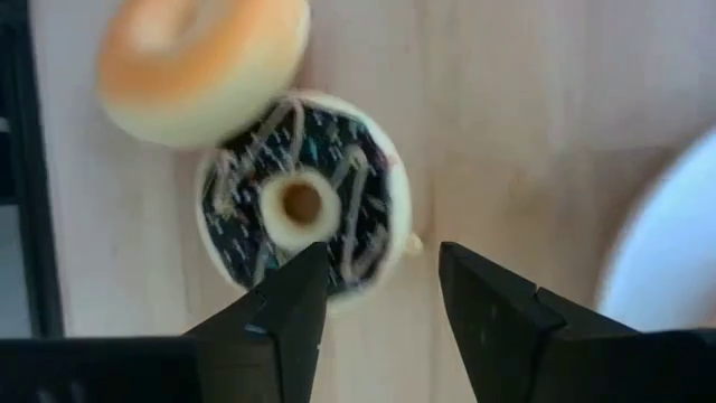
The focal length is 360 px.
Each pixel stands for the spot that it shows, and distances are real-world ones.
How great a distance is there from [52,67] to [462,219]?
0.208 metres

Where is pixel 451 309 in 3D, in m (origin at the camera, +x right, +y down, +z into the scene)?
(0.025, 0.029, 0.096)

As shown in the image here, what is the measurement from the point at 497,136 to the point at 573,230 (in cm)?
4.7

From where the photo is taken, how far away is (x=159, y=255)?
174 mm

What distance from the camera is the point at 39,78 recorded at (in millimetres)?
178

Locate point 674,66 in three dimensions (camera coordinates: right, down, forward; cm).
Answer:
(11.4, -4.8, 12.9)

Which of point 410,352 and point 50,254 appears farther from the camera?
point 50,254

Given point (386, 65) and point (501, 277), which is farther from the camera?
point (386, 65)

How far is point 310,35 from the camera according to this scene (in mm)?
152

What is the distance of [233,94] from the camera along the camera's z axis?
0.109 meters

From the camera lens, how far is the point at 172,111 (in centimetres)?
11.0

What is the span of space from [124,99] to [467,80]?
12.2 centimetres

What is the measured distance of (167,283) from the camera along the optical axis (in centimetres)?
17.5

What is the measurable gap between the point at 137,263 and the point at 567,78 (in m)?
0.207

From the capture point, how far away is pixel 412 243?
15.0 centimetres

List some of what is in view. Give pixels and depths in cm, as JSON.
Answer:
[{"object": "larger orange donut", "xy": [203, 61], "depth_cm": 10.6}]

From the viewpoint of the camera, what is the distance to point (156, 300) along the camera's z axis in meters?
0.177

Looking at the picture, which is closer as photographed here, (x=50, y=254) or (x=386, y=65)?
(x=386, y=65)
